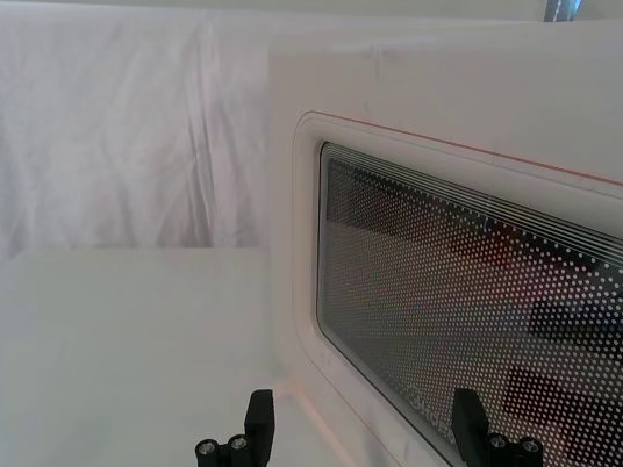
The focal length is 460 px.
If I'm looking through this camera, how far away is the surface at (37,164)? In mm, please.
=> 663 millimetres
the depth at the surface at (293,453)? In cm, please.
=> 30.6 centimetres
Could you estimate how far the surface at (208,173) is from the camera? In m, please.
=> 0.679 metres
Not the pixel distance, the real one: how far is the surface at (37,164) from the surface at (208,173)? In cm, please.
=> 23.4 centimetres
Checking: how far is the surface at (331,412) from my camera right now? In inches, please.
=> 12.1 inches
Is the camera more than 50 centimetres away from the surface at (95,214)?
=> yes
